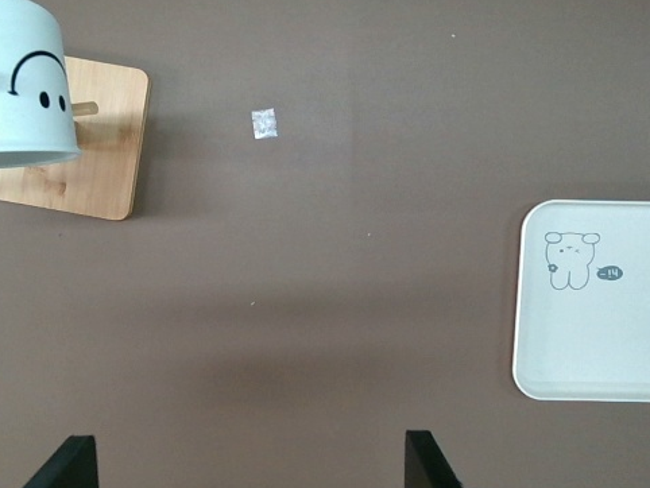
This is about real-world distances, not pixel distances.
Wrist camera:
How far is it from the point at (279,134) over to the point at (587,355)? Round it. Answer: Approx. 42cm.
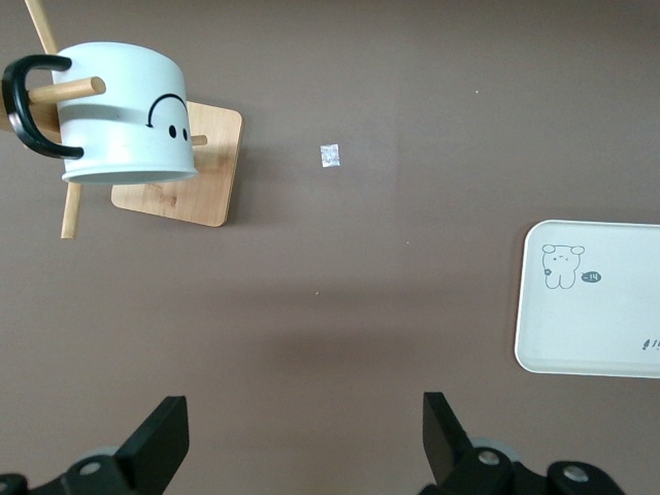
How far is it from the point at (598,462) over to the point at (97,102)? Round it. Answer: Approx. 77cm.
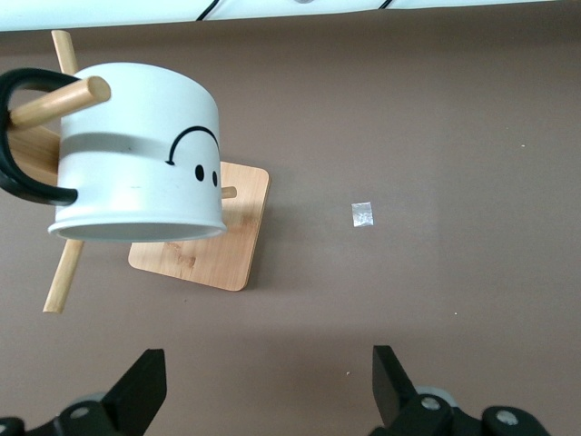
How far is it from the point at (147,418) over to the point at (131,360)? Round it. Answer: Approx. 37cm.
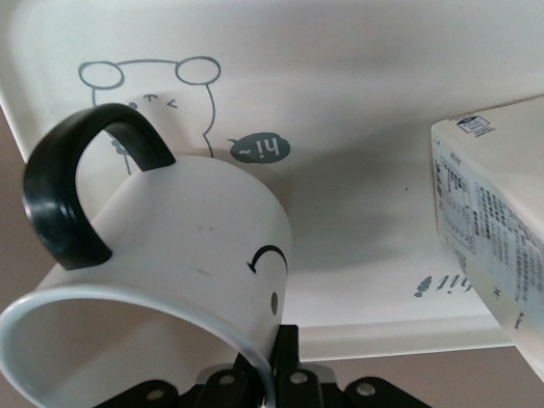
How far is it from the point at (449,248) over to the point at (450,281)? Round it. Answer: Approx. 5cm.
